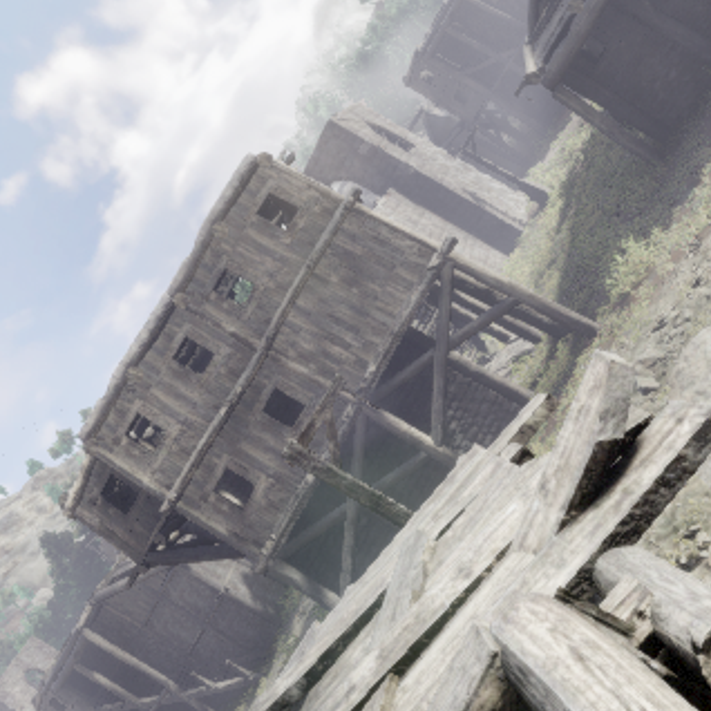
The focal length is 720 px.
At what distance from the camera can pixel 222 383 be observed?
1870 cm

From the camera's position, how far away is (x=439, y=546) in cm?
591

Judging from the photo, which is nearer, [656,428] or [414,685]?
[656,428]

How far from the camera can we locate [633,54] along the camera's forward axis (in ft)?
71.1

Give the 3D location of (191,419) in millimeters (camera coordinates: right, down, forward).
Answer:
(-4336, 1640, 18609)

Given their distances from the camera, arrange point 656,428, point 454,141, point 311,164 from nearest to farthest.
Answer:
point 656,428 < point 311,164 < point 454,141

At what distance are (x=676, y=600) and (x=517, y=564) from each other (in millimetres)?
1533

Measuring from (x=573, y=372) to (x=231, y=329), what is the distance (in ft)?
28.9

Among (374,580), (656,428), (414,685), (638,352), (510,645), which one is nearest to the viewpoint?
(510,645)

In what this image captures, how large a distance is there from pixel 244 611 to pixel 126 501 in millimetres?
16096

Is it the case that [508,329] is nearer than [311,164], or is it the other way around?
[508,329]

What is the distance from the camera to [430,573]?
18.3ft

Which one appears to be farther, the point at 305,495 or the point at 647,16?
the point at 647,16

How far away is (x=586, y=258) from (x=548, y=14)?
7.58 meters

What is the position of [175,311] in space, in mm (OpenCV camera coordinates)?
(-4826, -1184, 18826)

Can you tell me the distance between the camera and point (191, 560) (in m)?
20.5

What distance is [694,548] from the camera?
8954 mm

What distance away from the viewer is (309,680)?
600cm

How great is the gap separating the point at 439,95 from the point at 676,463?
49.9m

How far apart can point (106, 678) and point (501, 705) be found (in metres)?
41.0

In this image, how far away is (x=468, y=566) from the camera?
4.77m

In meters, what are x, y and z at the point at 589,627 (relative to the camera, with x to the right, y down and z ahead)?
(0.86, 1.01, 2.73)

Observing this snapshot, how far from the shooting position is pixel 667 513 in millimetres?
9977
